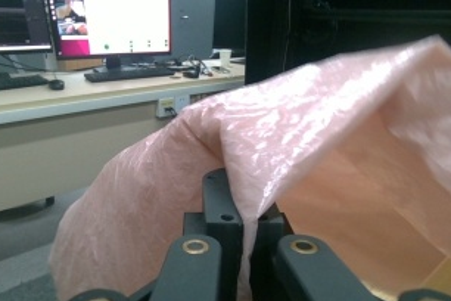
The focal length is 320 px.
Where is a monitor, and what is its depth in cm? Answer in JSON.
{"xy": [109, 30], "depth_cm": 154.7}
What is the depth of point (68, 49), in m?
1.480
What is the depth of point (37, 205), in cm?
183.5
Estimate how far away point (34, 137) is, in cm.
120.9
